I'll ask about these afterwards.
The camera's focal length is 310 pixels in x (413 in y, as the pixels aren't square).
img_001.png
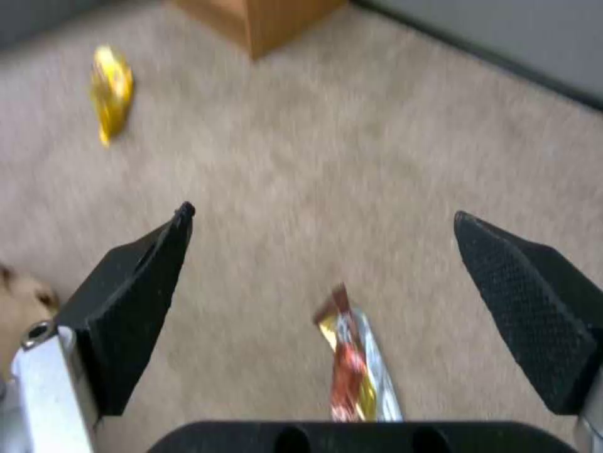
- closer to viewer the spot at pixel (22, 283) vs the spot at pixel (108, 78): The spot at pixel (22, 283)
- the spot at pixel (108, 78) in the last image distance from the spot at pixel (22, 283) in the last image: 12.5 inches
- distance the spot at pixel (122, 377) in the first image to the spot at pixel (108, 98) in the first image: 19.9 inches
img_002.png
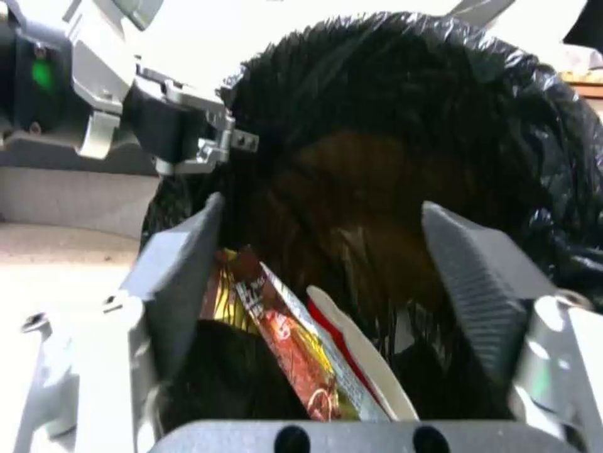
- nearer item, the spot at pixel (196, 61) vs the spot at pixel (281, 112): The spot at pixel (281, 112)
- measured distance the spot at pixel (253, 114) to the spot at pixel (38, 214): 43.4 inches
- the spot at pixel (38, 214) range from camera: 38.6 inches
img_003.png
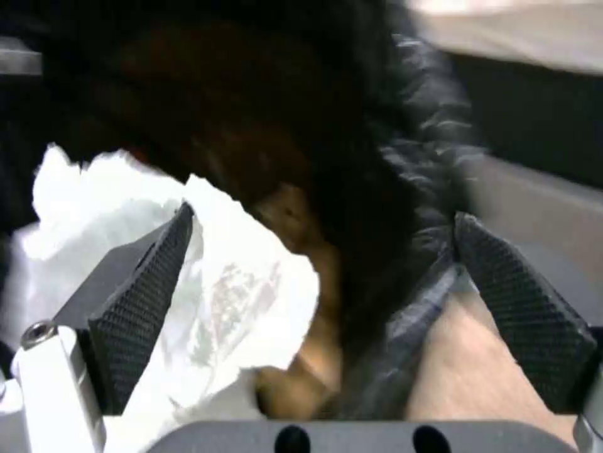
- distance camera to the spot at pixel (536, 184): 19.0 inches
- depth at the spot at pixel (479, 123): 20.1 inches
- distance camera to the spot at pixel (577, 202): 18.1 inches
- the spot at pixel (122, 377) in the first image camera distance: 3.1 inches
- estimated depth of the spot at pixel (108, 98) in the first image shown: 18.8 inches
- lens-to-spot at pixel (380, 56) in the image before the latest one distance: 8.0 inches
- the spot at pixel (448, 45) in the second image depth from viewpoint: 7.1 inches
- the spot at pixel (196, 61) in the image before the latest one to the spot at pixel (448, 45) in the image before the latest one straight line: 26.5 inches
